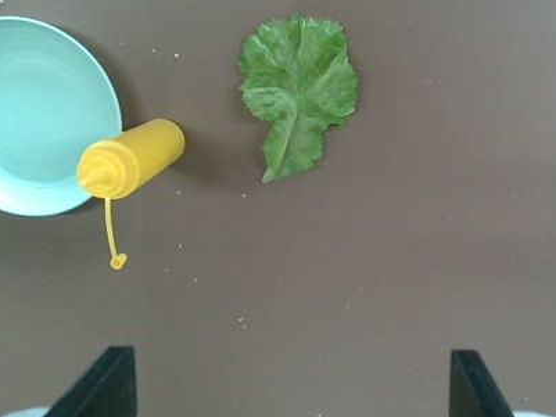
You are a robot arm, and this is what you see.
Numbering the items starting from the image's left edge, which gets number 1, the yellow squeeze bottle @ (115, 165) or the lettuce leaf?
the yellow squeeze bottle
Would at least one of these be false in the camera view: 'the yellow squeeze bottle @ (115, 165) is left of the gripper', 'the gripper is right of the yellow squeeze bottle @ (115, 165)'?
no
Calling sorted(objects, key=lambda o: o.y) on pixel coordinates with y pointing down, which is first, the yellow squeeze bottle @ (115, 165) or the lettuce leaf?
the lettuce leaf
